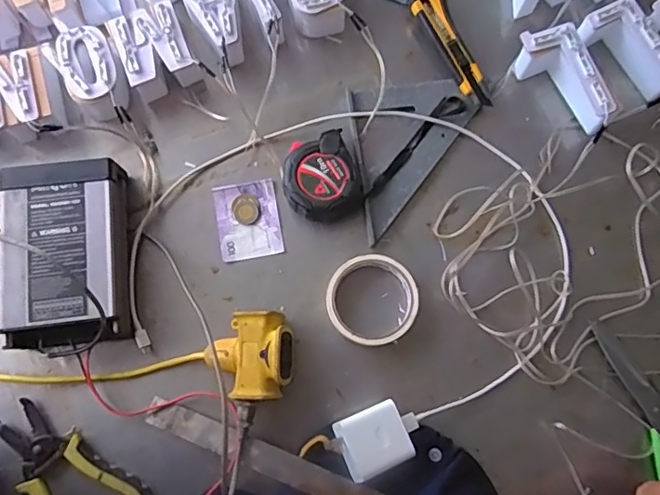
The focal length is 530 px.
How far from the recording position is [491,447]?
20.78 inches

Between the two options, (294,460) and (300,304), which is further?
(300,304)

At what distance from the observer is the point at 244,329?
19.71 inches

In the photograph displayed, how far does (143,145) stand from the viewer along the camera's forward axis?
1.938 ft

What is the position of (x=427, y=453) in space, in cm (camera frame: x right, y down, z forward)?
(9.2, 19.5, 50.3)

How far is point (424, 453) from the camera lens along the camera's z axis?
0.50 meters

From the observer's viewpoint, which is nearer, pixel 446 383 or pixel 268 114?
pixel 446 383

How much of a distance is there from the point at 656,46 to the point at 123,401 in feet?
2.20

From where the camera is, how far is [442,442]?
50.8cm

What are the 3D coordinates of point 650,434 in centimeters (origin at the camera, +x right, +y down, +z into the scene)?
(31.8, 18.5, 52.7)

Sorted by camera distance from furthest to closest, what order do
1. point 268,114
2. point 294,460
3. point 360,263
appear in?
1. point 268,114
2. point 360,263
3. point 294,460

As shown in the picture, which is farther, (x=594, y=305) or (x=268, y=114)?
(x=268, y=114)

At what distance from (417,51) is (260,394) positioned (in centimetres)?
42.2

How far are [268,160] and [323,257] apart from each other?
12.7 centimetres

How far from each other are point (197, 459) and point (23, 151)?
38.6cm

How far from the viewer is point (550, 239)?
0.56 m

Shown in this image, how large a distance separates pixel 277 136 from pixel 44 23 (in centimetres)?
30.4

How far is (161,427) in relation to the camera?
1.695 ft

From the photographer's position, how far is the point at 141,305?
0.55 m

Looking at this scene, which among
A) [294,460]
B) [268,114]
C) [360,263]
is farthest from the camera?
[268,114]

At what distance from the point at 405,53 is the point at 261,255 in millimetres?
289

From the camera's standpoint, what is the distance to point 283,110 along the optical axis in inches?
24.21

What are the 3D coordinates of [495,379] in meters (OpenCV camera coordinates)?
(0.168, 0.134, 0.541)
